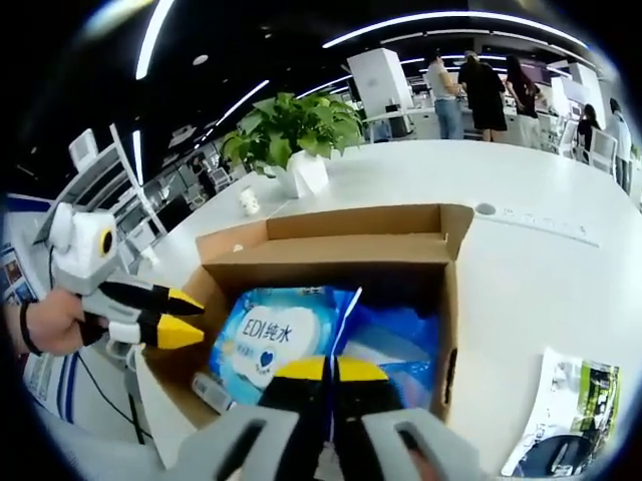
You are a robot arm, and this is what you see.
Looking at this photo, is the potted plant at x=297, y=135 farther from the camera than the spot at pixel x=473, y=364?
yes
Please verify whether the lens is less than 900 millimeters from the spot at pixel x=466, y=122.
no
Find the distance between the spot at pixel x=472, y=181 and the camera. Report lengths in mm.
Along the camera's viewing axis, the spot at pixel x=472, y=181 is 365 millimeters out.
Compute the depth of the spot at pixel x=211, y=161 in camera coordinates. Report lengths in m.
The distance between the lens and the spot at pixel x=211, y=161 is 4.609 meters.
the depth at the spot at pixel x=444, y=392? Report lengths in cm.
The distance between the lens and the spot at pixel x=444, y=392 is 7.6 centimeters.
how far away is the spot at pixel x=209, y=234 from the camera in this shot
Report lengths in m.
The distance between the lens and the spot at pixel x=209, y=234 is 0.268 meters.
